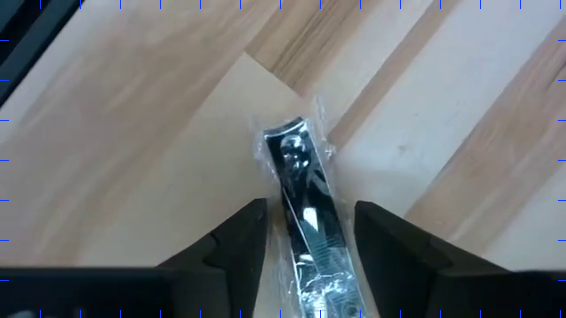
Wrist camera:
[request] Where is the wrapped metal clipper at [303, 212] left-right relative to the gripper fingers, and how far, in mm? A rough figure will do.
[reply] left: 3 mm
